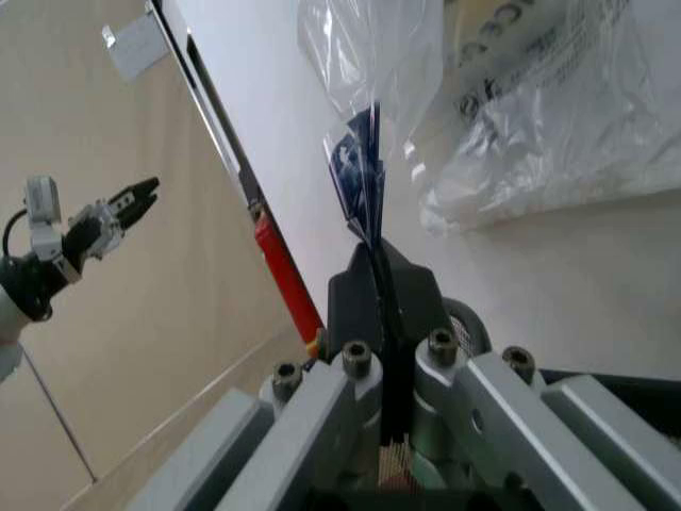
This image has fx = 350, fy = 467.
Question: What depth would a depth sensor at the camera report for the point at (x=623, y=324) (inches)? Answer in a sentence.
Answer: The camera is 16.0 in from the point at (x=623, y=324).

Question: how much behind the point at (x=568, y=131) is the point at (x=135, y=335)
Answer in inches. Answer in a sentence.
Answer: I'd say 67.0 in.

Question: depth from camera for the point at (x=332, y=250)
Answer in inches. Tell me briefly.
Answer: 32.8 in, roughly.

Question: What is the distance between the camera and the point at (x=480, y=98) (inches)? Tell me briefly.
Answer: Around 15.1 in.

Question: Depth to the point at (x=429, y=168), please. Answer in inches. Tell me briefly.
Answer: Looks like 18.4 in.

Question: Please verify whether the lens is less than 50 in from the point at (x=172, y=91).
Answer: no

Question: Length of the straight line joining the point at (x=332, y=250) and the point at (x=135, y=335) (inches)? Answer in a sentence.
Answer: It comes to 67.6 in.

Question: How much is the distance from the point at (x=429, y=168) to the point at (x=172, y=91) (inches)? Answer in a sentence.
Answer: It comes to 82.3 in.

